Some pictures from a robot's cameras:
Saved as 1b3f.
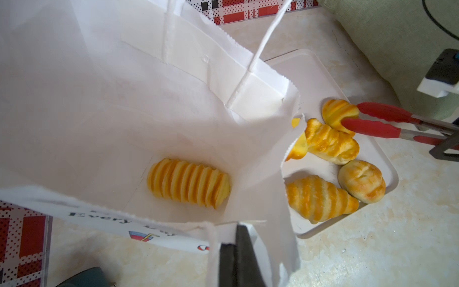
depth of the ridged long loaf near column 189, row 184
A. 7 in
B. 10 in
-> B. 10 in
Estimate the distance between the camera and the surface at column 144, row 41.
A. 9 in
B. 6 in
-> B. 6 in
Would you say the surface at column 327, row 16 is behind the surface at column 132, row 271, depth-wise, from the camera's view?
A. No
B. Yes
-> B. Yes
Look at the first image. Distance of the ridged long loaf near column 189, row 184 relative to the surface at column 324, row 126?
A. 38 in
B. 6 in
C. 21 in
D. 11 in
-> D. 11 in
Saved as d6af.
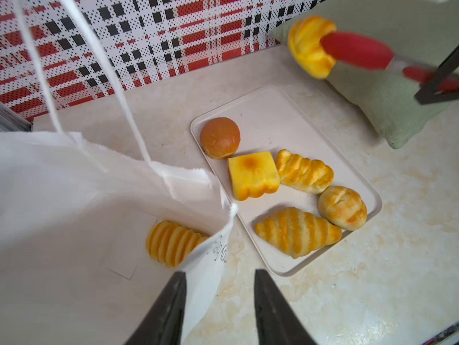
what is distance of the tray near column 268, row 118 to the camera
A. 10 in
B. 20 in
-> B. 20 in
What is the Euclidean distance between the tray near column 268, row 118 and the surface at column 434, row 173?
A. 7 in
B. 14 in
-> B. 14 in
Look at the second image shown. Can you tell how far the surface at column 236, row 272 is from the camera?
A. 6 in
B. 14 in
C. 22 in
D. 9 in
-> B. 14 in
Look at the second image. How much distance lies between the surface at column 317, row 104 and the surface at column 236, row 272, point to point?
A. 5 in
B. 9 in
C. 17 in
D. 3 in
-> C. 17 in
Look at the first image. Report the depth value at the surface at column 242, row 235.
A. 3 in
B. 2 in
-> A. 3 in
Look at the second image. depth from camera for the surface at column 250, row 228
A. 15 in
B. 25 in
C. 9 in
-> A. 15 in
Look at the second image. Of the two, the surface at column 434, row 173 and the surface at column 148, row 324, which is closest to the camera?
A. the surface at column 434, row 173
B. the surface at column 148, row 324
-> B. the surface at column 148, row 324
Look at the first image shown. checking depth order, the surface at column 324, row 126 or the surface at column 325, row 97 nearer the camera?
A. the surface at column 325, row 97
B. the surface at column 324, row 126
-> B. the surface at column 324, row 126
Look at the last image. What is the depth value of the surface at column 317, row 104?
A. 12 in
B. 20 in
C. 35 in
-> B. 20 in
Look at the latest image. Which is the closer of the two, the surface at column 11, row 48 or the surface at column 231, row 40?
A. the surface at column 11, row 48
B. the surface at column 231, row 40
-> A. the surface at column 11, row 48
